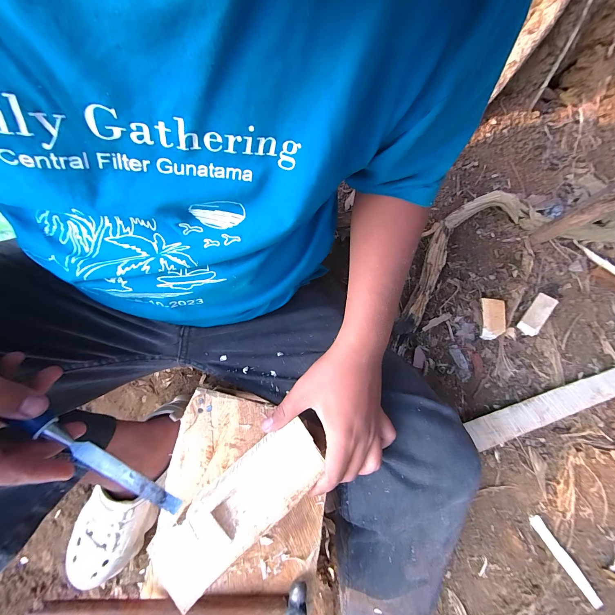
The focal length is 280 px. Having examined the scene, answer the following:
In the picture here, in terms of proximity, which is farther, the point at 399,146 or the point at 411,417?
the point at 411,417

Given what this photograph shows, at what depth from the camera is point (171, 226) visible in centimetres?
22.4

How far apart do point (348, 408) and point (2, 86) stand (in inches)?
12.10

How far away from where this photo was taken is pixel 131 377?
366 mm

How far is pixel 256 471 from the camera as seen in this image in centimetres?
28.1

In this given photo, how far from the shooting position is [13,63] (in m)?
0.14

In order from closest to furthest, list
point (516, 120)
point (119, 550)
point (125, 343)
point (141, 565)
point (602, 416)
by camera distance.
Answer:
1. point (125, 343)
2. point (119, 550)
3. point (141, 565)
4. point (602, 416)
5. point (516, 120)

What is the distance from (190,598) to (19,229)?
0.35m

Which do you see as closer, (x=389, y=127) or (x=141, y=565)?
(x=389, y=127)

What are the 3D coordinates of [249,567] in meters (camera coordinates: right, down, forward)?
(-0.061, 0.275, 0.296)

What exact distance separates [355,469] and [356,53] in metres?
0.33

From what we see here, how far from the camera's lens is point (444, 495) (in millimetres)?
329

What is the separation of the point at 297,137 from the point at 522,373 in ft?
2.25

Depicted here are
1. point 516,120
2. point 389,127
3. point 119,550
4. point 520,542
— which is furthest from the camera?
point 516,120

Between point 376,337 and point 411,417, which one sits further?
point 411,417

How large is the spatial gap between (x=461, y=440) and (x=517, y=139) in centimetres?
70.3

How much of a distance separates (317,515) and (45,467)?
265 millimetres

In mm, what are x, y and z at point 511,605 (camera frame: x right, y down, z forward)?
(375, 549, 515)

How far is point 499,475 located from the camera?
54.8 centimetres

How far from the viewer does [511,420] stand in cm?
54.2

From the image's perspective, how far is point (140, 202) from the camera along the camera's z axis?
197 mm

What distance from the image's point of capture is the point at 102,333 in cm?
30.7

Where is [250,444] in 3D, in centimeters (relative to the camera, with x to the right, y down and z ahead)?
(-6.6, 15.8, 32.4)
